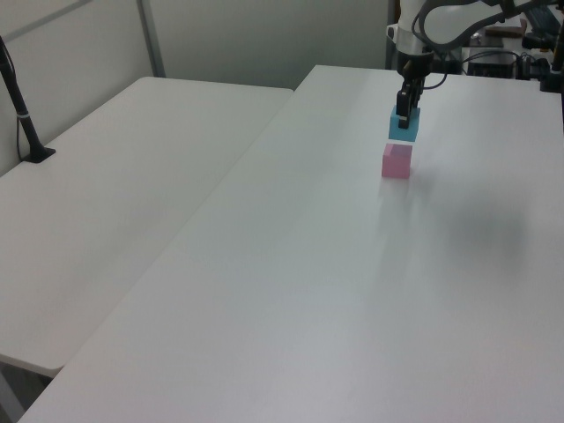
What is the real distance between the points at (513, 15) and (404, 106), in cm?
31.0
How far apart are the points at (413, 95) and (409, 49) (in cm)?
11.3
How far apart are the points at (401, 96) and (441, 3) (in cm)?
24.1
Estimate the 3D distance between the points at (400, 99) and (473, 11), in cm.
26.8
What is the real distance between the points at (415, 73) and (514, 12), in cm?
26.9
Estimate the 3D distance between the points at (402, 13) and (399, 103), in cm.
18.6
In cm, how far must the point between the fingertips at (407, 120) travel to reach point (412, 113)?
2.9
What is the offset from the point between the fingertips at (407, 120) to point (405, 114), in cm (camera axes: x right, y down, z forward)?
-2.2, -0.1, -7.6
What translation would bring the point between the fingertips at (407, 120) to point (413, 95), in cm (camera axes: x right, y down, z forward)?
-0.4, -4.2, -7.4
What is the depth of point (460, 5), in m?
0.934
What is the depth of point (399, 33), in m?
1.115
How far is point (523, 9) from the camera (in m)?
0.893
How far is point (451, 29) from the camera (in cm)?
95.3
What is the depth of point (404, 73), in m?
1.158
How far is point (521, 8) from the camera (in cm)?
89.4
